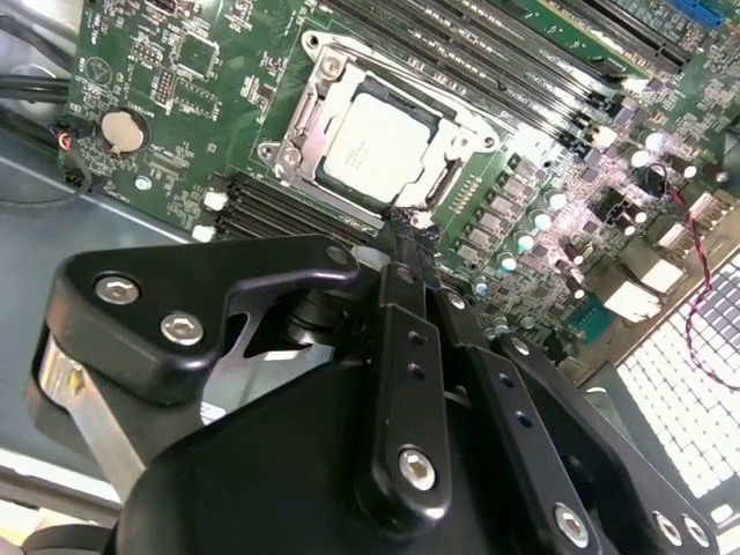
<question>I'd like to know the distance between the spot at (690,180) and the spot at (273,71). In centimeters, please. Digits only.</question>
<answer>21</answer>
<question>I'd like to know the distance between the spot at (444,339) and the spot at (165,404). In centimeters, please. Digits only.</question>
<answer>6</answer>
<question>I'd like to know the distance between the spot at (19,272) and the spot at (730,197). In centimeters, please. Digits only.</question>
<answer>32</answer>
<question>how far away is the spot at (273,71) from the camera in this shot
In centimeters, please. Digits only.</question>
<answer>21</answer>
